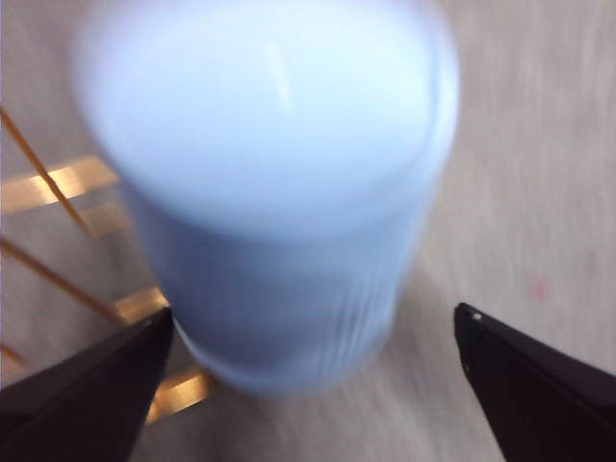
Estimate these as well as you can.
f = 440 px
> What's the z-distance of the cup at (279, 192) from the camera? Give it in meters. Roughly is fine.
0.22
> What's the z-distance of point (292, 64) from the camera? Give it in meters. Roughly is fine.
0.25
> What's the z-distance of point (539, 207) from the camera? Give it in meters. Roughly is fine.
0.27
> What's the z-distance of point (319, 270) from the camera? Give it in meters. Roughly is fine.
0.21
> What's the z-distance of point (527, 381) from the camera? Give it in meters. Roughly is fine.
0.10
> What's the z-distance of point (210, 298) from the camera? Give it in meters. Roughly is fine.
0.20
